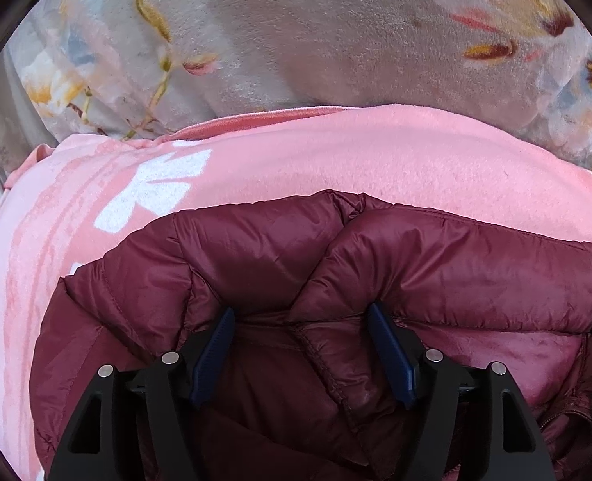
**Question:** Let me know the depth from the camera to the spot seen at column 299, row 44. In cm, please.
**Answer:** approx. 14.7 centimeters

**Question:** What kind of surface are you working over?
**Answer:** Soft, patterned fabric bedding

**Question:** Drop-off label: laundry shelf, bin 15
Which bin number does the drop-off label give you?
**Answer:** Bin 15

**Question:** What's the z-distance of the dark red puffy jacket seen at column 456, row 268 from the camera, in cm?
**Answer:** approx. 8.6 centimeters

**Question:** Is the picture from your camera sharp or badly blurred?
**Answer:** Mostly sharp

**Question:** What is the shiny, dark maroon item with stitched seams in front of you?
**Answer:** It looks like a puffy jacket.

